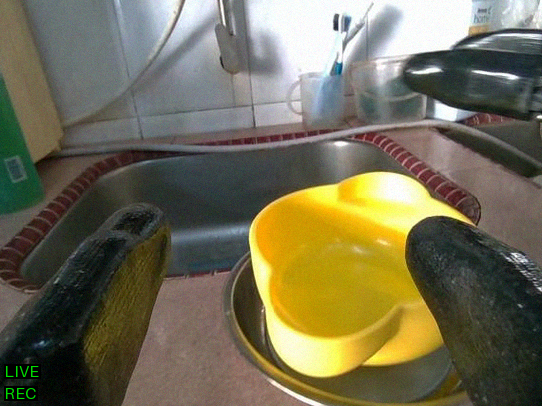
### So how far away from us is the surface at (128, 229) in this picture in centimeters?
8.4 cm

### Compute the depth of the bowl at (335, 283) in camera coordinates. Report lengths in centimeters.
21.8 cm

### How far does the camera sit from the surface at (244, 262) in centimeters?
22.9 cm

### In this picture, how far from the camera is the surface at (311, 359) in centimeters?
13.7 cm

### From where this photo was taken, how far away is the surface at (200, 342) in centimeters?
21.5 cm

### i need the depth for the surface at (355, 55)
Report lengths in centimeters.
61.6 cm

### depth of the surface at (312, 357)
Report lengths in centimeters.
13.6 cm

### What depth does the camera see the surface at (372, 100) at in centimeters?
53.8 cm

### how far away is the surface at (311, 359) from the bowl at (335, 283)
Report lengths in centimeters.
8.5 cm

